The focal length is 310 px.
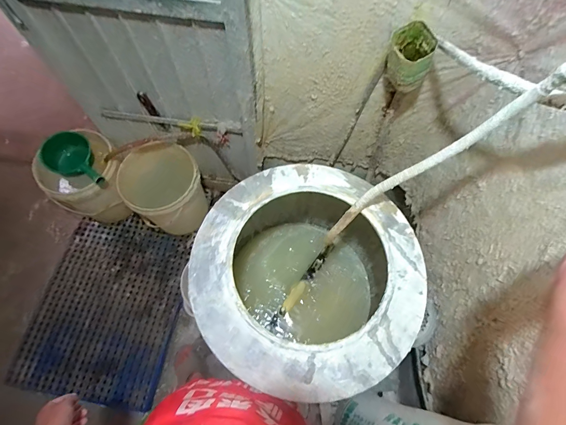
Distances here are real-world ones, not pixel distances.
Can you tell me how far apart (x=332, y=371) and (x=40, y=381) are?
1477mm

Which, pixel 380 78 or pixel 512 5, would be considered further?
pixel 380 78

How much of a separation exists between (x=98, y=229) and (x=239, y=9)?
4.602 feet

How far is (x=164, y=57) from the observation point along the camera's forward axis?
3.157 feet

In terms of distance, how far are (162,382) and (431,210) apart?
1308mm

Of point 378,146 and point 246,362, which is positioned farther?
point 378,146

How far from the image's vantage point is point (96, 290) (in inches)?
60.79

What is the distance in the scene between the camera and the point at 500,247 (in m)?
0.78

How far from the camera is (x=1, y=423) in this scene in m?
1.26

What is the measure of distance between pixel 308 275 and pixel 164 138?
32.82 inches

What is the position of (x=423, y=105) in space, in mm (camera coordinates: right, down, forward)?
(448, -341, 996)

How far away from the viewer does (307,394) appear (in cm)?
54.7

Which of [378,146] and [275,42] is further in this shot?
[378,146]

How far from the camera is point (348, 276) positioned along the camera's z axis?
0.95 meters

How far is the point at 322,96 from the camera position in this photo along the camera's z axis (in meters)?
1.03

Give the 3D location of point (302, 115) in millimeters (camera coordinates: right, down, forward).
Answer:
(69, -347, 1117)

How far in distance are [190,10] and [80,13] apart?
1.106 ft

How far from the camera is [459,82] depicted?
89.0 centimetres

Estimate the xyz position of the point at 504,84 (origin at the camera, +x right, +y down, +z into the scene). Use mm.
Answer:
(395, -228, 559)

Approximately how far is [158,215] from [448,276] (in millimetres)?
1073

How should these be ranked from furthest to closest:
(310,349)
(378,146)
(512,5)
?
(378,146)
(512,5)
(310,349)

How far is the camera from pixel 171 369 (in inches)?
53.97

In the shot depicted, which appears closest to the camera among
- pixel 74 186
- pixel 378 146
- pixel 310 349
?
pixel 310 349
